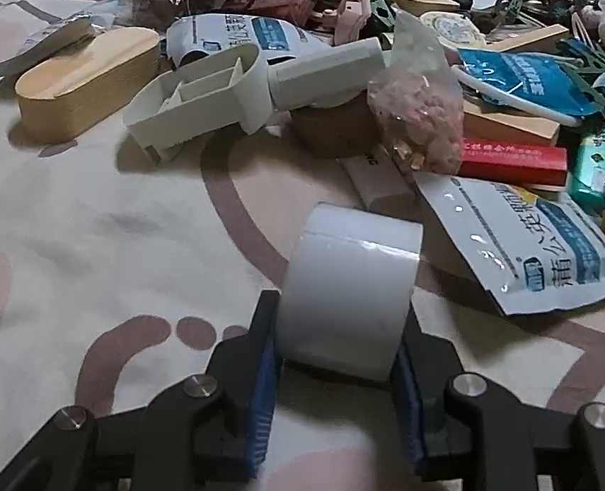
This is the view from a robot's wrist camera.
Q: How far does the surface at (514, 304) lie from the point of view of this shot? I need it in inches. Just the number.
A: 4.5
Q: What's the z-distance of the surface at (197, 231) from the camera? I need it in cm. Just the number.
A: 14.4
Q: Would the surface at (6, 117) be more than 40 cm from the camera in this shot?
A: Nope.
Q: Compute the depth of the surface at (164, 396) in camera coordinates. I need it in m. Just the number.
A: 0.081
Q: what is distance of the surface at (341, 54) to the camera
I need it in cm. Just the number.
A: 15.2
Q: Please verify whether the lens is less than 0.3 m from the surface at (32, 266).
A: Yep.
